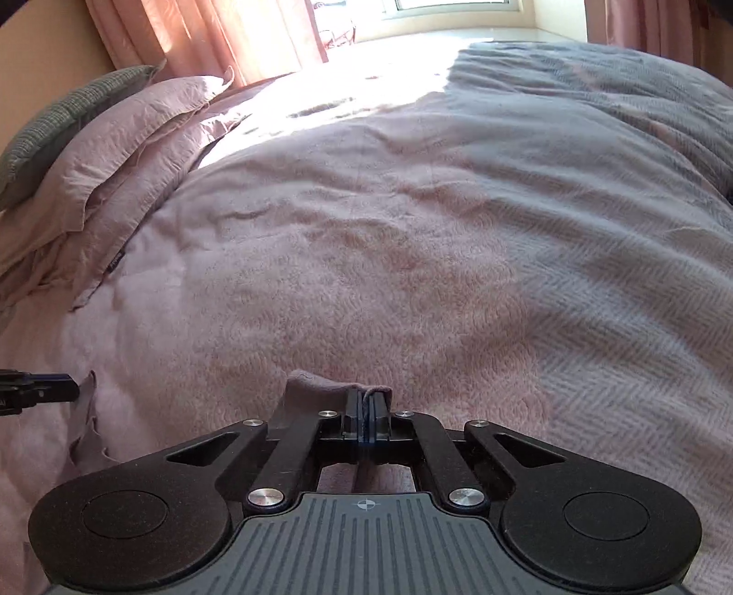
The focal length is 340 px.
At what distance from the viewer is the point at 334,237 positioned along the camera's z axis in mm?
235

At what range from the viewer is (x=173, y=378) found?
7.05 inches

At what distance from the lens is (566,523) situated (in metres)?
0.044

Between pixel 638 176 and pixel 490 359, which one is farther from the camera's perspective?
pixel 638 176

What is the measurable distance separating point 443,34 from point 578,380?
1.798 metres

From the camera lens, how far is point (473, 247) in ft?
0.640

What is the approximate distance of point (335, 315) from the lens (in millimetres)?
189

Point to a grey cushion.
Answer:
[60,109]

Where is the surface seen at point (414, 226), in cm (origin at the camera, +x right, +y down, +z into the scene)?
(3.2, -6.1, 22.2)

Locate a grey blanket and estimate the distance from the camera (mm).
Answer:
(595,114), 267 mm

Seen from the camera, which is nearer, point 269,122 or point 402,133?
point 402,133

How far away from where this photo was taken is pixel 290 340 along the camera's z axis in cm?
18.0

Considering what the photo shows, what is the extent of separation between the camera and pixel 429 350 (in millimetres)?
164

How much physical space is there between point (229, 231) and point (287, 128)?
0.248m

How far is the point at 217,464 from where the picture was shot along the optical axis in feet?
0.214

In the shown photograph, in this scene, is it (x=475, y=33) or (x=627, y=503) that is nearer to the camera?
(x=627, y=503)

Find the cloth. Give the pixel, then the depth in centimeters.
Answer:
(320, 382), 15.0 centimeters

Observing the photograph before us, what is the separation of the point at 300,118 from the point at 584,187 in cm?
42.2

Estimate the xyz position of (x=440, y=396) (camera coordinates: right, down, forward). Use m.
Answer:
(0.033, 0.035, 0.148)

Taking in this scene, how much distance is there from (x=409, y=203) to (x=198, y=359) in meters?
0.179
